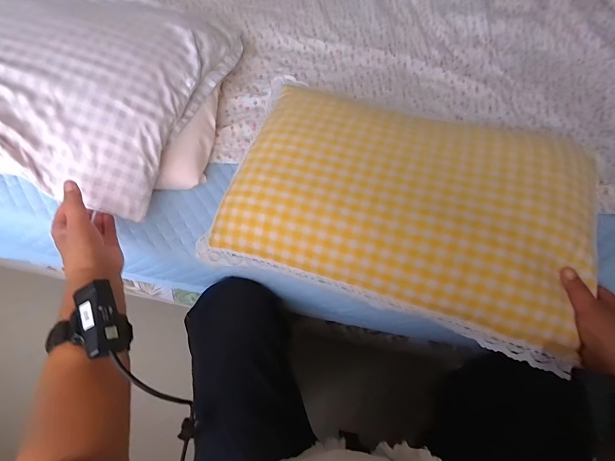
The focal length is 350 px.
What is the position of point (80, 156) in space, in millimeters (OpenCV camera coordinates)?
(-298, -98, 432)

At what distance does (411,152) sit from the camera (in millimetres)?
542

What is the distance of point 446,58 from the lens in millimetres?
778

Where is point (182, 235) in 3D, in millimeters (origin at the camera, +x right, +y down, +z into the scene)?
(-195, 8, 521)

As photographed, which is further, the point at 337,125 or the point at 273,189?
the point at 337,125

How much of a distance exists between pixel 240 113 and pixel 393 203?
33.8 cm

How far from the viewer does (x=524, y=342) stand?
458 millimetres

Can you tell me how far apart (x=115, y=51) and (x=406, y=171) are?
0.450 m

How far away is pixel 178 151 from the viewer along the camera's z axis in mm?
525

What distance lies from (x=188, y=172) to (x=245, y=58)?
328 millimetres

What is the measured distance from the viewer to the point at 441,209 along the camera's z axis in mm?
478

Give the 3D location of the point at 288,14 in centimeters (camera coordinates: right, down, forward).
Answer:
(-4.6, -49.1, 78.4)

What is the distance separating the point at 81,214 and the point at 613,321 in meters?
0.654

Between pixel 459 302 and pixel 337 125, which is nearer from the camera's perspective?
pixel 459 302

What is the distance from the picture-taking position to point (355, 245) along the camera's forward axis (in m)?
0.465

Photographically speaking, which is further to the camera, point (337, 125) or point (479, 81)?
point (479, 81)

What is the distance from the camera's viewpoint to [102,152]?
438 millimetres

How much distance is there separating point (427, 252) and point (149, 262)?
0.423m

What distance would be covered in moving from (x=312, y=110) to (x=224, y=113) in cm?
17.0

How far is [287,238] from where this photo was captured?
472 mm

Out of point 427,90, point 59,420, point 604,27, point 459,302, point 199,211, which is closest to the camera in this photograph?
point 59,420

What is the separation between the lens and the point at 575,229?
1.604 ft

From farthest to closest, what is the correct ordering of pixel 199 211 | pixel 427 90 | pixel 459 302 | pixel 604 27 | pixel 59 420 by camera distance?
pixel 604 27
pixel 427 90
pixel 199 211
pixel 459 302
pixel 59 420
